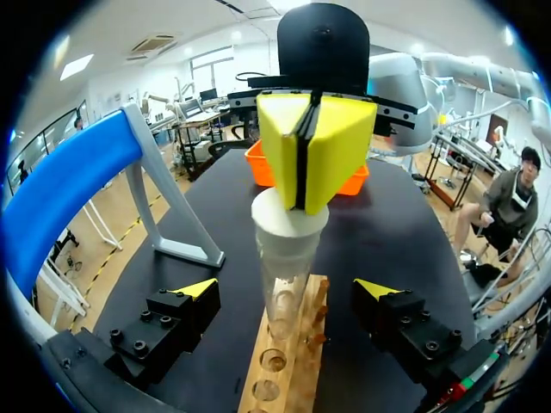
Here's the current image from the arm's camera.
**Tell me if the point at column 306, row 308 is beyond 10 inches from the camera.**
Nope

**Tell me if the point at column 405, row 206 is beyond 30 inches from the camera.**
Nope

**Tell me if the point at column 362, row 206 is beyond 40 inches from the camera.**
Nope

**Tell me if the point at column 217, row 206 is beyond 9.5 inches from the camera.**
Yep

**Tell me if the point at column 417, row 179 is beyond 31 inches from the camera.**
Yep

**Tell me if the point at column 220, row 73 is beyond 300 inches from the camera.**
Nope

